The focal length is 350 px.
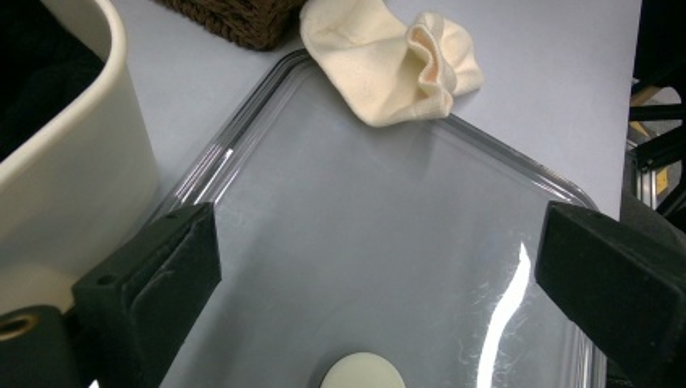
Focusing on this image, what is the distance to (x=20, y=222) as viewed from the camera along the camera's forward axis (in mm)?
74

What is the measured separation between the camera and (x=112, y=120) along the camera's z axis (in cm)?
8.4

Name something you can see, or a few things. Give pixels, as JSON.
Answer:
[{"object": "clear tray", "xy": [267, 122]}]

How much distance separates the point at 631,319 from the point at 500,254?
0.387 ft

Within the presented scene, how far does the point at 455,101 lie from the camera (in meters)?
0.208

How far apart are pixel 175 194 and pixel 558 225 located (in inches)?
5.30

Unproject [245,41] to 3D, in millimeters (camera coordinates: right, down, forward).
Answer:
(-50, -77, 176)

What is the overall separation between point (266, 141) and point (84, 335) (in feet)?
0.384

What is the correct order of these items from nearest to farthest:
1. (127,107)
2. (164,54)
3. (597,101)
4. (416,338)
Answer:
(127,107) < (416,338) < (164,54) < (597,101)

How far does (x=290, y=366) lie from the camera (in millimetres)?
132

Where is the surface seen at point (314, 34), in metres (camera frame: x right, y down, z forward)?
(-0.015, -0.081, 0.177)

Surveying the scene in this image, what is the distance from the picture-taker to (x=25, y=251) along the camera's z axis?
3.16 inches

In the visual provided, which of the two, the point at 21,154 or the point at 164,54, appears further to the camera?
the point at 164,54

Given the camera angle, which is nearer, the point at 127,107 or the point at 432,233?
the point at 127,107

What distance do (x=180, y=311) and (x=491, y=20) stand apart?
268 mm

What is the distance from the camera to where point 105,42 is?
8.9 cm

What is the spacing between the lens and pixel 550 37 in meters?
0.259

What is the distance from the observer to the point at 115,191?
0.105 m
